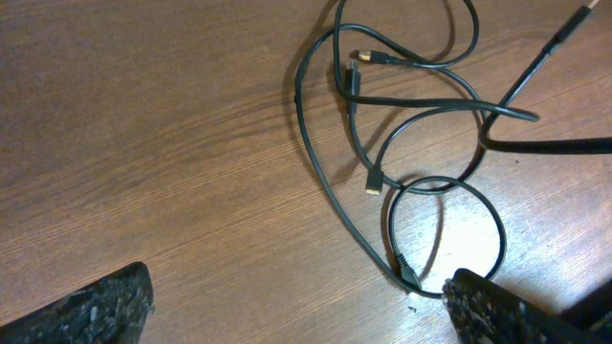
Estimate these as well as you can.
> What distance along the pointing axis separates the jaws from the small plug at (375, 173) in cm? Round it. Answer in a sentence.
In the gripper's forward direction, the gap from the tips to the small plug at (375, 173) measures 21cm.
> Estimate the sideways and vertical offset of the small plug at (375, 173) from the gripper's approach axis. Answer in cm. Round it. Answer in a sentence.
In the tool frame, pointing the fingers straight at the small plug at (375, 173) calls for a shift of 7cm to the right and 7cm down.
